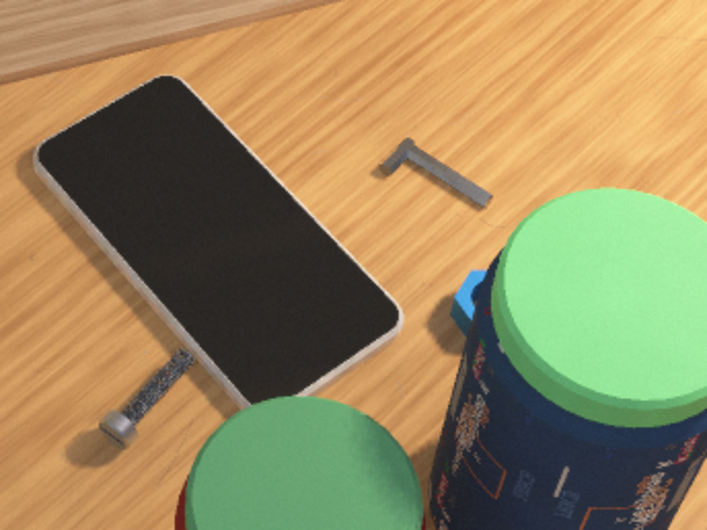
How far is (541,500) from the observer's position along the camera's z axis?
57.7cm

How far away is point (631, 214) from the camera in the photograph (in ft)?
1.839

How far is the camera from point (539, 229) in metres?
0.554

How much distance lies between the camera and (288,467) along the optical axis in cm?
54.1

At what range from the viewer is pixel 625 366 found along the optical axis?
20.88 inches

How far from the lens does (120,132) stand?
0.736 m

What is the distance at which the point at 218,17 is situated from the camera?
2.547ft

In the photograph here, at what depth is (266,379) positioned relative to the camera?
68.0 centimetres
